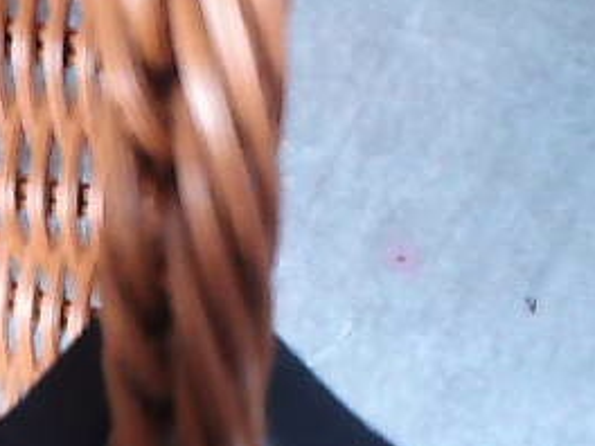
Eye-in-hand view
Judging by eye, pixel <267, 185> is 8.4 centimetres from the camera.
The nearer to the camera, of pixel <84, 190> and pixel <350, 172>, is pixel <84, 190>.
Between pixel <134, 278> and pixel <350, 336>, the one that comes first in depth is pixel <134, 278>.
Looking through the camera, pixel <158, 275> is about 8.7 centimetres away.
From pixel <267, 185> to pixel <158, 275> it is 1.2 centimetres.
In the real scene, pixel <111, 93> and pixel <350, 172> are separated by 21.7 centimetres, point to point.
Seen from the camera, pixel <111, 93> lies at a depth of 8.5 centimetres.
Pixel <134, 278> lies at a distance from pixel <350, 336> of about 22.6 centimetres.
